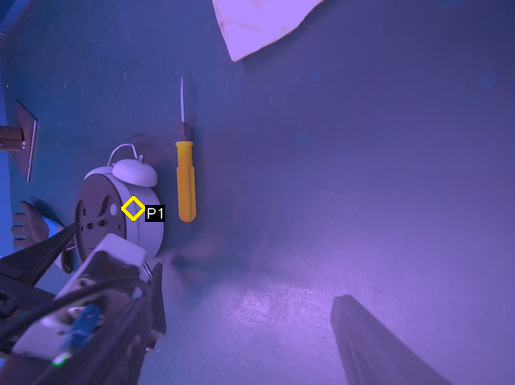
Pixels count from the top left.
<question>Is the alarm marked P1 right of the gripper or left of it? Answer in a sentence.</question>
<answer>That's left.</answer>
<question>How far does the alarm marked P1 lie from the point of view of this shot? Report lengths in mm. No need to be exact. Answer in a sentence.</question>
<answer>The depth is 235 millimetres.</answer>
